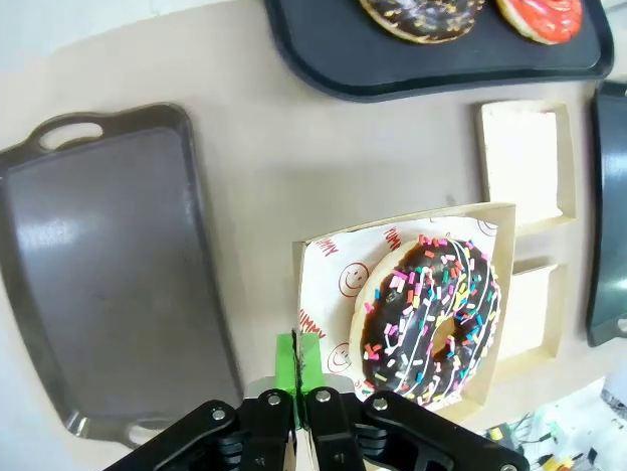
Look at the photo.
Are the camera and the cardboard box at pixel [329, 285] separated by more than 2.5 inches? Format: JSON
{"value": true}
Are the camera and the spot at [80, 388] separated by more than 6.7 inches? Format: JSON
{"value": true}
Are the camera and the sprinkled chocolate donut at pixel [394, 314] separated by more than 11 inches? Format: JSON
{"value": false}
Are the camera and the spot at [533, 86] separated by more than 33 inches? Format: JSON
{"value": false}
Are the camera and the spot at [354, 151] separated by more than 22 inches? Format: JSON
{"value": false}
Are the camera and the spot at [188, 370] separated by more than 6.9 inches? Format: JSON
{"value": true}
